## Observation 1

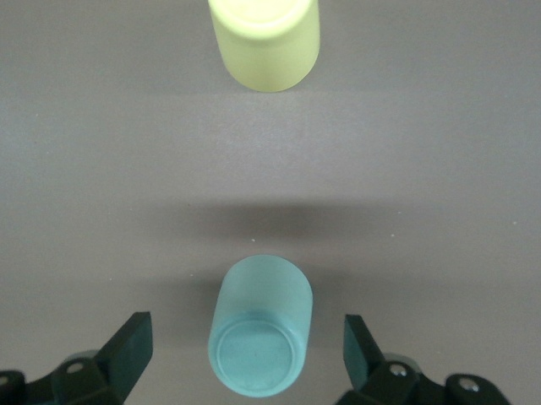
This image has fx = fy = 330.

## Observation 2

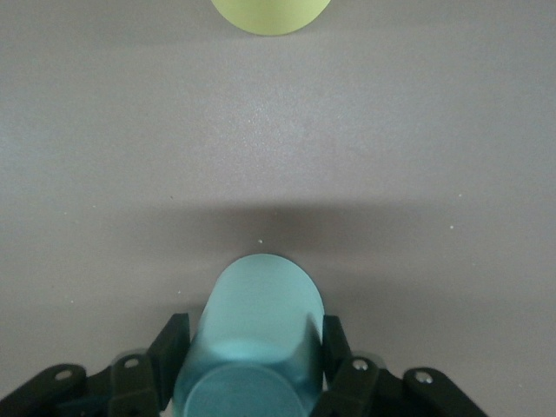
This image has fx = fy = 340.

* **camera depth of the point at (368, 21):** 0.18m
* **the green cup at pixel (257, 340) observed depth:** 0.12m
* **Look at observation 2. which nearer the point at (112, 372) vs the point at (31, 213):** the point at (112, 372)
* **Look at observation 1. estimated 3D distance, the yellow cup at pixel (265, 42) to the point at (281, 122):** 0.08m
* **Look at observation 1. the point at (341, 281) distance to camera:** 0.26m
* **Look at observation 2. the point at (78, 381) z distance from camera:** 0.10m
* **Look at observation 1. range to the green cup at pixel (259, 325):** 0.18m
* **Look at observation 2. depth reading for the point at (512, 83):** 0.18m
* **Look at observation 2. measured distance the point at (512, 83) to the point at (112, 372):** 0.23m
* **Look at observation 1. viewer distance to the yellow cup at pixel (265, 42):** 0.17m
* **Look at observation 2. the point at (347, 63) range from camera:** 0.18m
